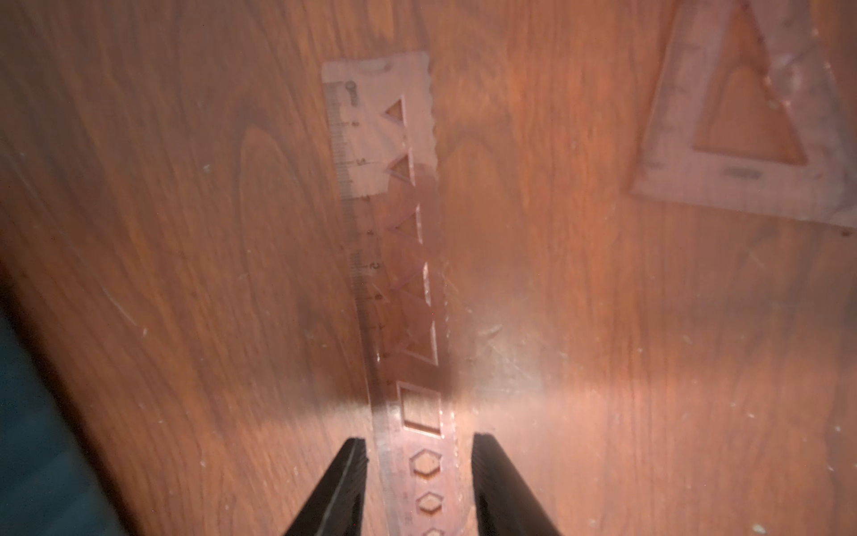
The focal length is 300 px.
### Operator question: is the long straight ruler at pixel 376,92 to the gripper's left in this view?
yes

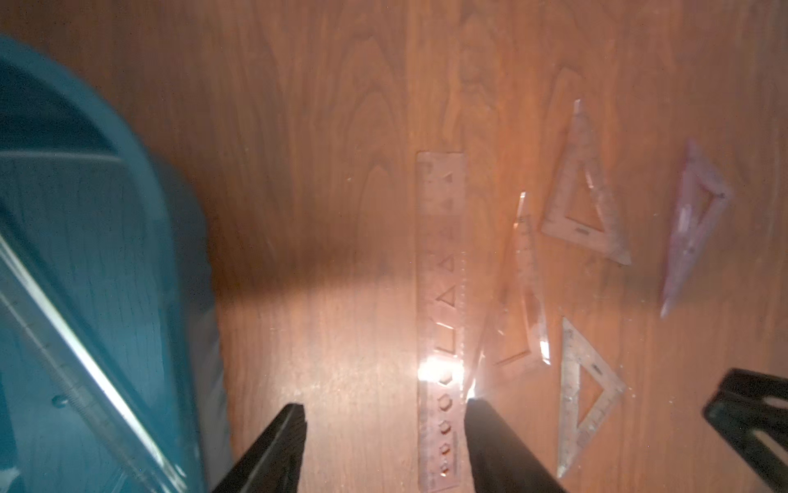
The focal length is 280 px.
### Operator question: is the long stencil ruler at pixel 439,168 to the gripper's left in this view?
no

